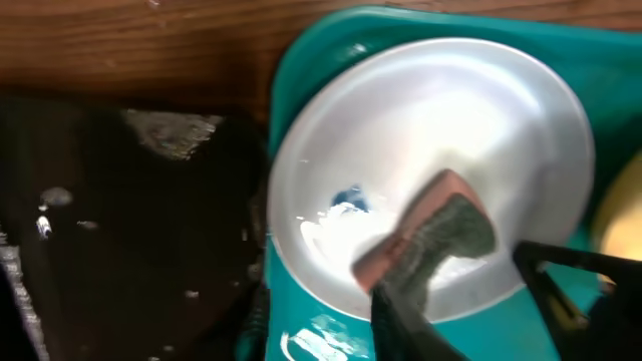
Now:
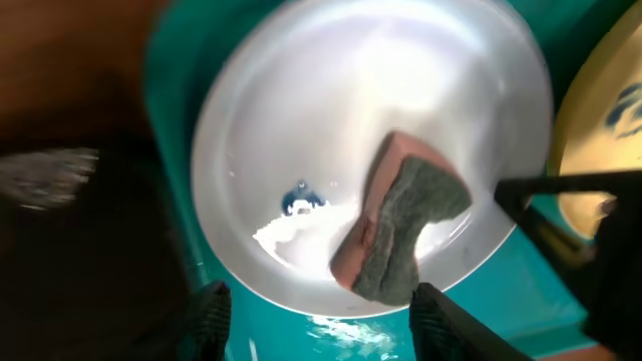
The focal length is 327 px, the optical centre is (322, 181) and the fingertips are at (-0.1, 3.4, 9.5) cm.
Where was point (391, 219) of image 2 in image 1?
[424, 241]
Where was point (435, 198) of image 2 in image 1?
[468, 236]
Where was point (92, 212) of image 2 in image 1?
[198, 171]
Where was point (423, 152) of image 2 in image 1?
[468, 195]
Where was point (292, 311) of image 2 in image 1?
[308, 292]
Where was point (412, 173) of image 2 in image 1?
[456, 209]
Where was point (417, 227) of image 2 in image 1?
[444, 255]
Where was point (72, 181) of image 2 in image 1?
[192, 142]
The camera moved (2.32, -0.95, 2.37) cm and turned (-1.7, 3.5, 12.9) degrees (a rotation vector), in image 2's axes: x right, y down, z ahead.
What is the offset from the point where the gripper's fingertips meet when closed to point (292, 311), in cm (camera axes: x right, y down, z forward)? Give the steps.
Match in image 1: (308, 292)
Lens distortion: small
Without the rotation = (308, 292) rotated by (1.7, -3.5, -12.9) degrees = (312, 284)
Shift in y = 284 − 311 = -27 px
Pixels from centre = 284 − 181 = 103 px
Depth = (focal length × move down − pixels from centre × move ahead) ÷ shift = (327 × (-0.95) − 103 × 2.37) ÷ (-27) = (-310.65 − 244.11) ÷ (-27) = -554.76 ÷ (-27) = 20.5 cm
Right of the camera = (x − centre x) × depth ÷ focal length = (292 − 322) × 20.5 ÷ 327 = -1.9 cm
Down from the camera = (y − centre y) × depth ÷ focal length = (311 − 181) × 20.5 ÷ 327 = 8.1 cm
Offset = (right, down, depth) − fingertips = (-1.9, 8.1, 20.5) − (-0.1, 3.4, 9.5) = (-1.8, 4.7, 11.0) cm
Between the fingers? no
